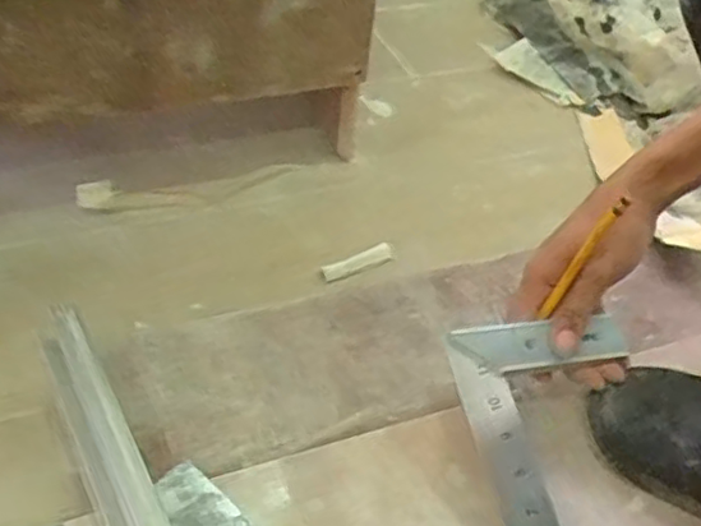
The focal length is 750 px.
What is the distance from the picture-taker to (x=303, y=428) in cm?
54.7

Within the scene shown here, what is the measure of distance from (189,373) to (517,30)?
2.743ft

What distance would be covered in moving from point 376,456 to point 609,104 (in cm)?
69.6

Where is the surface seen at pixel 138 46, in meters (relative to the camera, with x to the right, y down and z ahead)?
(-0.183, -0.187, 0.645)

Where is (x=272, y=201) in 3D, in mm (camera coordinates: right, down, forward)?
(-84, -67, 806)

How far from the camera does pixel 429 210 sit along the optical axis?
80.0 cm

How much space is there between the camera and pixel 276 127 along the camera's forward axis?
895 mm

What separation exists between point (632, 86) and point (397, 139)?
37.2 cm

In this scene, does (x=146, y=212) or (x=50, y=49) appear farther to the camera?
(x=146, y=212)

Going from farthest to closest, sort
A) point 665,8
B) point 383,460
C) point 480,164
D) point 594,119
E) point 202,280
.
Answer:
point 665,8
point 594,119
point 480,164
point 202,280
point 383,460

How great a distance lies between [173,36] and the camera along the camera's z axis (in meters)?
0.642

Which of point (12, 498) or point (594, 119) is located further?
point (594, 119)

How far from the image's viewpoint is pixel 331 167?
84.9cm

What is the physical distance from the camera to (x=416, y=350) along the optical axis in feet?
2.001

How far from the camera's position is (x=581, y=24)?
1081 mm

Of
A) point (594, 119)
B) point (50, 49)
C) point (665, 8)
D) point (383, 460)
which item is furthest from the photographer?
point (665, 8)

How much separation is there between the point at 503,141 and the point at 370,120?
17.7cm

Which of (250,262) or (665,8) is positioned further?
(665,8)

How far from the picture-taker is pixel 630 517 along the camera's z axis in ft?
1.651

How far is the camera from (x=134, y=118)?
0.760m

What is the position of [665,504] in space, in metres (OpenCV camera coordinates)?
(0.218, 0.167, 0.514)

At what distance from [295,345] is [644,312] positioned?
310 mm

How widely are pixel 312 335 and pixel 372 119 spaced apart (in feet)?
1.501
